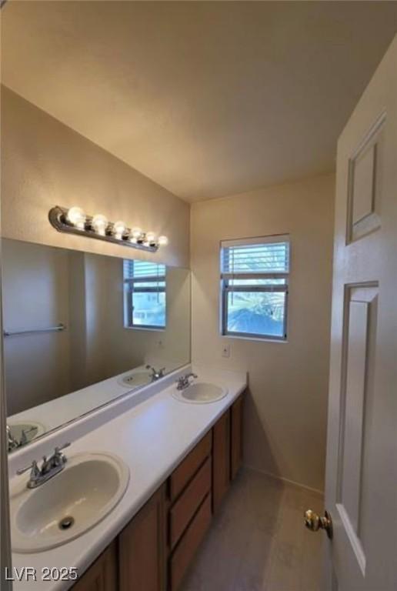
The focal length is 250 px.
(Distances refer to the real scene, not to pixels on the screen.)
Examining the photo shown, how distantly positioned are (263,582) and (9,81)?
275 centimetres

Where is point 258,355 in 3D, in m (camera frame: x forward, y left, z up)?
(2.19, -0.52, -0.52)

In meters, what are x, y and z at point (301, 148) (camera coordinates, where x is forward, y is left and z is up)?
(1.54, -0.63, 0.89)

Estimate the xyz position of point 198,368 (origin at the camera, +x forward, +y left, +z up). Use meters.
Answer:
(2.45, 0.00, -0.71)

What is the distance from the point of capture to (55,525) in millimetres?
1010

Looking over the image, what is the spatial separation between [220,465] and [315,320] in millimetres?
1268

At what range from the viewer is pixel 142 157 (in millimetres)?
1634

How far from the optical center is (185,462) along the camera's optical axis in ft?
4.39

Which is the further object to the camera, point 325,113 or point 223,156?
point 223,156

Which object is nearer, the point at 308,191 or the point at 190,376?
the point at 308,191

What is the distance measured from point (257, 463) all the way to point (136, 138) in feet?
8.73

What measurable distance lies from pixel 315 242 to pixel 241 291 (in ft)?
2.34

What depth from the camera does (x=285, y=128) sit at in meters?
1.34

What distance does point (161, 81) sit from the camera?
3.43 feet

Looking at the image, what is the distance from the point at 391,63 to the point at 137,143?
1.32 m

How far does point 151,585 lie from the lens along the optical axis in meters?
1.09

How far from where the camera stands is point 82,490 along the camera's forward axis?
1.14 meters

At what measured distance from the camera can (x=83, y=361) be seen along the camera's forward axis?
1.58m

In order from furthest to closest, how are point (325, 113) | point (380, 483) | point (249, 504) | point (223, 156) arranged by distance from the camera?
point (249, 504), point (223, 156), point (325, 113), point (380, 483)

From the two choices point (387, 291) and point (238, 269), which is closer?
point (387, 291)

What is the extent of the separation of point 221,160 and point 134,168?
61 cm

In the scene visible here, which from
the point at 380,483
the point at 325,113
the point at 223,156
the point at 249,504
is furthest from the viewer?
the point at 249,504

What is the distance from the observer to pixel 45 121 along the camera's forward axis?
4.00ft
